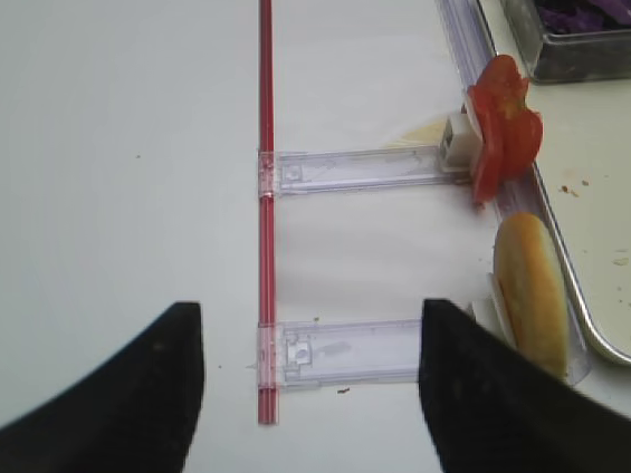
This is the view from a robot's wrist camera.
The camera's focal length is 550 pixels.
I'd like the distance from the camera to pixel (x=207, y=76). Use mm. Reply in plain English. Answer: Pixel (x=207, y=76) has a depth from the camera of 459 millimeters.
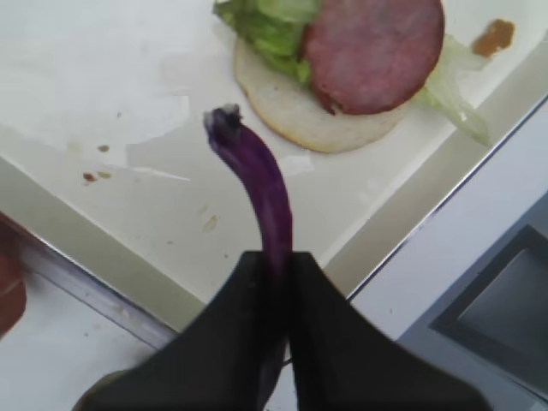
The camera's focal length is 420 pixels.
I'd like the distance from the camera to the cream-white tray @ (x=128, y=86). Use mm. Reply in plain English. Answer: The cream-white tray @ (x=128, y=86) has a depth from the camera of 190 millimeters.
